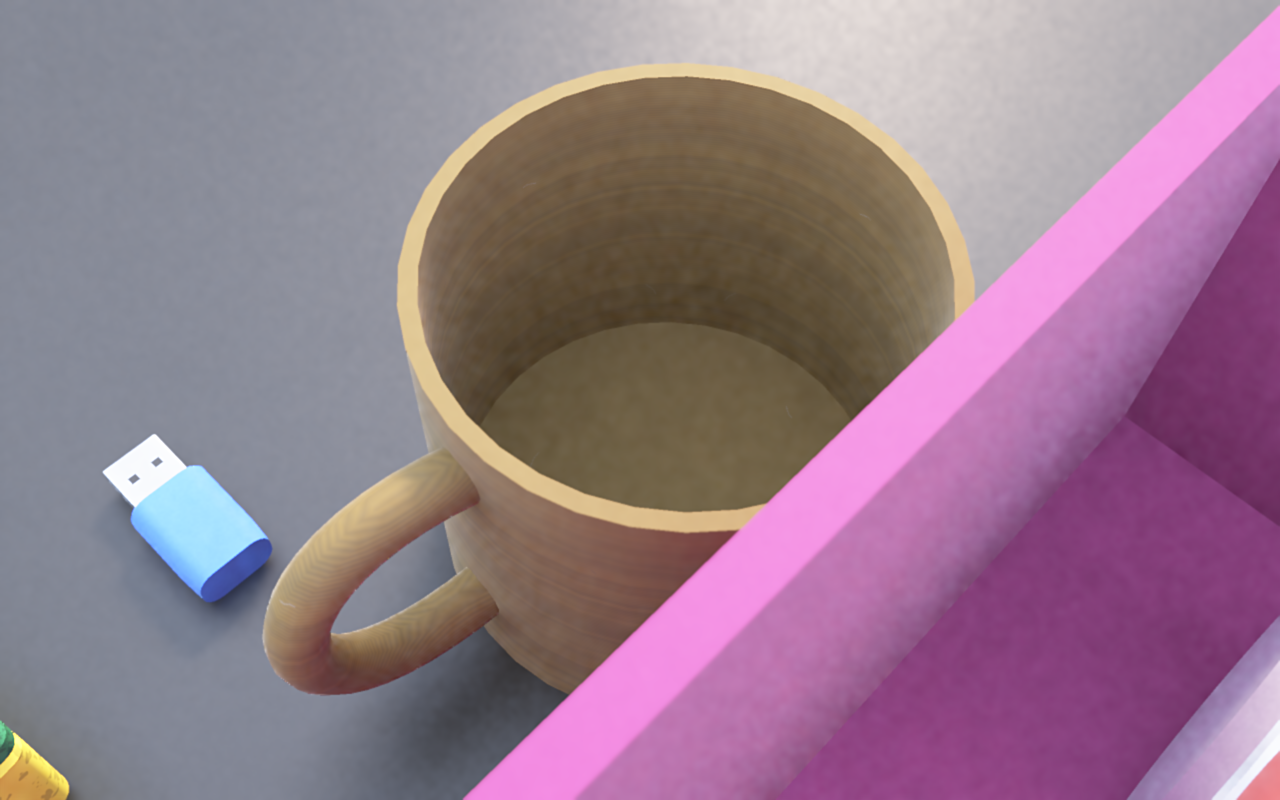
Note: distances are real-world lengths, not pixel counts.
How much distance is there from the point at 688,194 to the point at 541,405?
0.054 metres

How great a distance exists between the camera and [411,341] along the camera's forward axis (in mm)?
207

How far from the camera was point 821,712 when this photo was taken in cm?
22.0

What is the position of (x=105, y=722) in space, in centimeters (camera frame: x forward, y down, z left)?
(25.4, 5.8, 9.6)

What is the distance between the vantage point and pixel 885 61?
1.124ft

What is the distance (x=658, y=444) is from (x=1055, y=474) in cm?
7.6

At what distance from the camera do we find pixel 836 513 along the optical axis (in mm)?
144

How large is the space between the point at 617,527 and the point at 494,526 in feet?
0.093

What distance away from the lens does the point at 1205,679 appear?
0.259 metres

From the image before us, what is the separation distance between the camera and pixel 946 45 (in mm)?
346

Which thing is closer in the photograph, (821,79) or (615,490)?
(615,490)

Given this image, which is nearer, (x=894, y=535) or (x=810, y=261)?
(x=894, y=535)

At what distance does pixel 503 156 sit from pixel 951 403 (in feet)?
0.352

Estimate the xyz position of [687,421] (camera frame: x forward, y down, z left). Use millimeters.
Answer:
(284, 4, -10)

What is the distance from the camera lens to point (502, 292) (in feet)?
0.857

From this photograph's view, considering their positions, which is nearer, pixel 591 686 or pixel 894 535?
pixel 591 686

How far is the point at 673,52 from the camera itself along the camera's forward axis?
343mm
